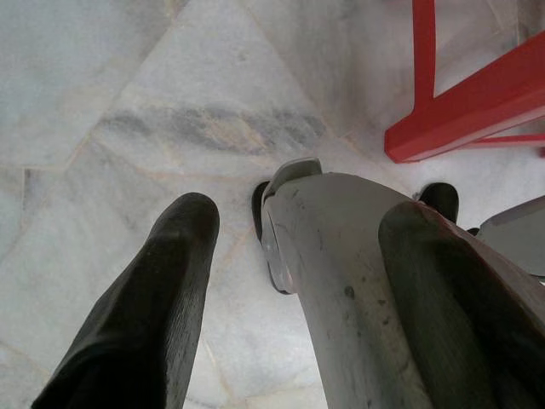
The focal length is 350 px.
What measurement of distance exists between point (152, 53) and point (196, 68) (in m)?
0.080

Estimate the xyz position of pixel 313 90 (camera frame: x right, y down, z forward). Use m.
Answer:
(0.066, -0.201, 0.605)

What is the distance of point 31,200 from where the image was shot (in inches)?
23.69

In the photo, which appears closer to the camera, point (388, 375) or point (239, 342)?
point (388, 375)

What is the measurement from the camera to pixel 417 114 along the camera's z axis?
0.503 m

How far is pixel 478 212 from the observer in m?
0.627

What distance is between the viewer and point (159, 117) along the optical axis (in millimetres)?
599

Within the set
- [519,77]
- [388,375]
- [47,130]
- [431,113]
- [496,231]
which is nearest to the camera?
[388,375]

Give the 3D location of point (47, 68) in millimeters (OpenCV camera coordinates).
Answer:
(-391, -235, 588)

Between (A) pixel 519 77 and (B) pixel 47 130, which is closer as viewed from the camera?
(A) pixel 519 77

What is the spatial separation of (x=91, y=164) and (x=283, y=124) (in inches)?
13.46

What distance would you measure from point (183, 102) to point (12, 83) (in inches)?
11.52

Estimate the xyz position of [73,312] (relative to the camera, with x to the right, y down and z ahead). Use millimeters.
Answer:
(-361, 190, 616)

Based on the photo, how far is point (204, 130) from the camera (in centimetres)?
60.2

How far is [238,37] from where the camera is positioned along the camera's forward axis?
0.594 meters

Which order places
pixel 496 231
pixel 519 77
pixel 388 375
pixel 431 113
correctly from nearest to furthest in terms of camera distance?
pixel 388 375
pixel 519 77
pixel 496 231
pixel 431 113

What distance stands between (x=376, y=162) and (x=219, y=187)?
281 millimetres

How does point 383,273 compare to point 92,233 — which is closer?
point 383,273

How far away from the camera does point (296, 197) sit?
198 mm

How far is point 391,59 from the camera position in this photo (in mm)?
606

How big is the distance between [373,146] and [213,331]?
1.425 ft

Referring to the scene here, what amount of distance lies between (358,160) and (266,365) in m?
0.403

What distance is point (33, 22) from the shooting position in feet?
1.911
